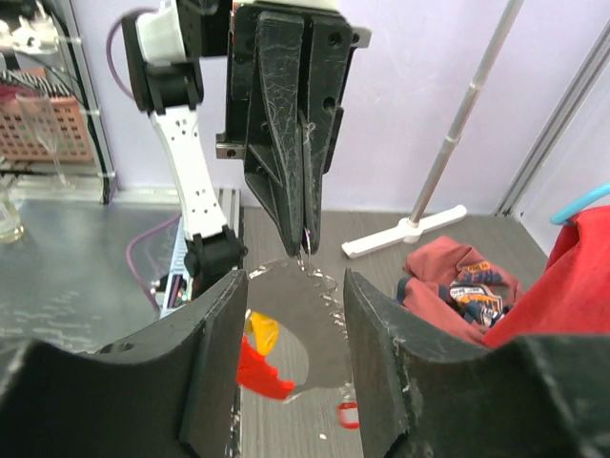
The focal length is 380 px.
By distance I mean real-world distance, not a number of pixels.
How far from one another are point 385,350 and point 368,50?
758 mm

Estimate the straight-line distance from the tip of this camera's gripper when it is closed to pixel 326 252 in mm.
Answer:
653

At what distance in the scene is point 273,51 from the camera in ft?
0.609

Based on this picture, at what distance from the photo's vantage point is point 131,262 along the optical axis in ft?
2.329

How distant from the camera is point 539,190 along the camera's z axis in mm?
923

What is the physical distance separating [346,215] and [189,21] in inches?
25.27

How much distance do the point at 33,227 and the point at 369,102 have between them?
0.739 meters

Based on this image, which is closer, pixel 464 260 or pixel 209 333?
pixel 209 333

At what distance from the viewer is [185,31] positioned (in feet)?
1.059

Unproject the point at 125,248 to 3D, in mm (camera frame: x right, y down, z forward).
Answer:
(-346, 30, 738)

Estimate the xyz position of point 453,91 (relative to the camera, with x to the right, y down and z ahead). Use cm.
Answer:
(32.8, -30.4, 79.6)

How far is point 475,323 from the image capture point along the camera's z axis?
0.640 metres

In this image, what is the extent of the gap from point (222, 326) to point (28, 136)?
3.243ft

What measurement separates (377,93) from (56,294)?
2.373 ft

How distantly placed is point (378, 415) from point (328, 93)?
0.163 m

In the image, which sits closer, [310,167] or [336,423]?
[310,167]

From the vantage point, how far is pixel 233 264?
0.608 metres

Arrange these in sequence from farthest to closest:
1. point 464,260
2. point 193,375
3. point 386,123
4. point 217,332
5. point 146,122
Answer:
point 386,123
point 146,122
point 464,260
point 217,332
point 193,375

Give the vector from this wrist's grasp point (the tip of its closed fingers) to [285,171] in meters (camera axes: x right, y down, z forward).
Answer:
(-0.005, -0.050, 0.046)

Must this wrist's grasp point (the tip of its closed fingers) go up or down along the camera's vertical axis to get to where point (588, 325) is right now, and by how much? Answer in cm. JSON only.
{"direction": "down", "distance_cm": 9.0}

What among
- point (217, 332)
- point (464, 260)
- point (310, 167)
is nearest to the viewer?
point (217, 332)

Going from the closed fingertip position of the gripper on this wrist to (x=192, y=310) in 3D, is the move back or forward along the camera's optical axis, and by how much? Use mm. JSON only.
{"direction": "back", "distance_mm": 50}

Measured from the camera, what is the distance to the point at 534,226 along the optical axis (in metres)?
0.938

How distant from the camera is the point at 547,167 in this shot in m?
0.899

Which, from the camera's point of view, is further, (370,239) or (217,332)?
(370,239)

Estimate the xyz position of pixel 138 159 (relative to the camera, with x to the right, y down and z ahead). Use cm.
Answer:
(-35.6, -16.2, 82.3)

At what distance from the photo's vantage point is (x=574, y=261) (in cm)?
37.6
